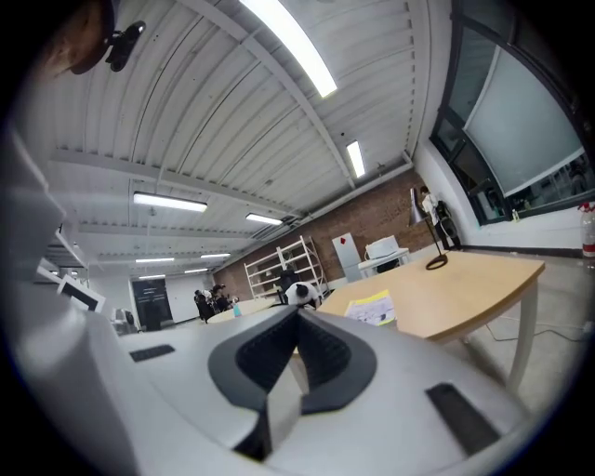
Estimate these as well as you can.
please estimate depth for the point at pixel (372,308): 1.5 ft
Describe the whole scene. A fisheye view shows a large indoor room with a white corrugated ceiling and long strip lights. A light wooden table with papers on it stands ahead of a grey and black gripper. Further back are a brick wall, white shelves, and a big window on the right.
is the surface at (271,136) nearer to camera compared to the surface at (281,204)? yes
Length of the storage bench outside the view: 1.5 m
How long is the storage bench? 1.5 m
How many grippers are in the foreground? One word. One
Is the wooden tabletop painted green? No, the tabletop is a light wood colour.
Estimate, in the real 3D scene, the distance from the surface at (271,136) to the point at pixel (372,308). 7.2 ft
